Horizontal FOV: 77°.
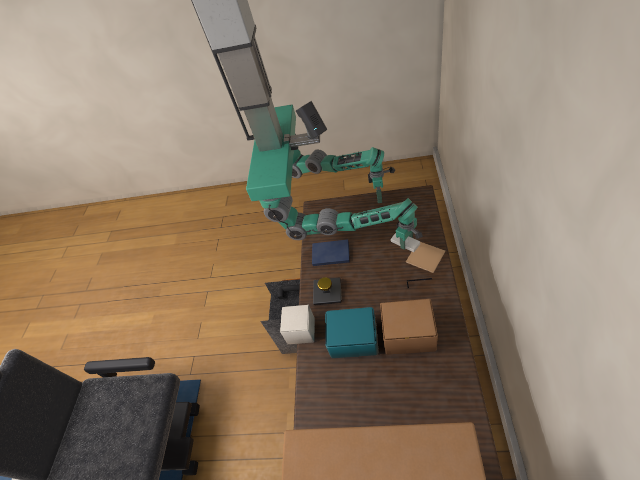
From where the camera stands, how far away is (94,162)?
144.87 inches

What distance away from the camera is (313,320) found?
1927mm

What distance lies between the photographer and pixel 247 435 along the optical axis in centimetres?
240.1

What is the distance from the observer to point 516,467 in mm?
1999

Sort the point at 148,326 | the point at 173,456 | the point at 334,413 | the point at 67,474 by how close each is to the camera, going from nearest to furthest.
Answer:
1. the point at 334,413
2. the point at 67,474
3. the point at 173,456
4. the point at 148,326

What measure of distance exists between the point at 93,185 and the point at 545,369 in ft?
13.130

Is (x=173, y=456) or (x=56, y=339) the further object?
(x=56, y=339)

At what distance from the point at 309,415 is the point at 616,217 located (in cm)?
130.7

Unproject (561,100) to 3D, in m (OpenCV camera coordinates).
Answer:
(0.717, -0.414, 1.194)

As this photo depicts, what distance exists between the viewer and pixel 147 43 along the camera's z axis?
2826 mm

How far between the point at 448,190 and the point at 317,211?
4.274 feet

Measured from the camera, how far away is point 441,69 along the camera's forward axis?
2.953 m

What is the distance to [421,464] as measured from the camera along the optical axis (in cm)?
108.6

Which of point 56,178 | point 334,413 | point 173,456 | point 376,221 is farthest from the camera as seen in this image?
point 56,178

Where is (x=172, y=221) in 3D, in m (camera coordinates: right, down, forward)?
(-1.353, -0.170, 3.692)

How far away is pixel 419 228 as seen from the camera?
2.179 meters

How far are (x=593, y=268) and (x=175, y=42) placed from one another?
2860 mm

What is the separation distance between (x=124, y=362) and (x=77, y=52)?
2229 mm

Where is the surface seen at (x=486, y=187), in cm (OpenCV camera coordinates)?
(87.4, -27.5, 211.1)

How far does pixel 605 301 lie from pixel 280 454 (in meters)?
1.900

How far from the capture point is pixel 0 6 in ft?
8.670

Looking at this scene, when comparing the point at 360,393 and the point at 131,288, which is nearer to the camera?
the point at 360,393

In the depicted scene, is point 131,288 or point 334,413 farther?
point 131,288
